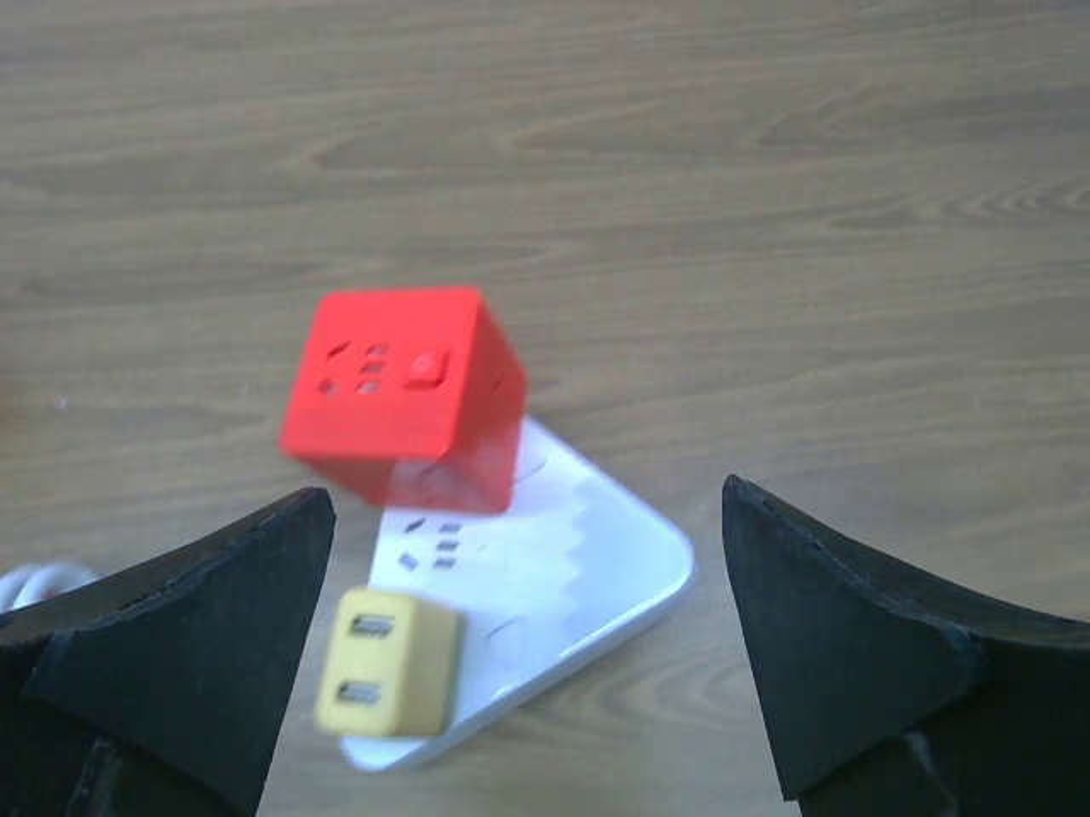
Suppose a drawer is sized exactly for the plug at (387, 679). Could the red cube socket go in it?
no
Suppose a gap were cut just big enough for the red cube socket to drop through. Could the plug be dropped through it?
yes
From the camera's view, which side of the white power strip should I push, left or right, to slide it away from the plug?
left
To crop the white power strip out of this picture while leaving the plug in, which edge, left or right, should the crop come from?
right
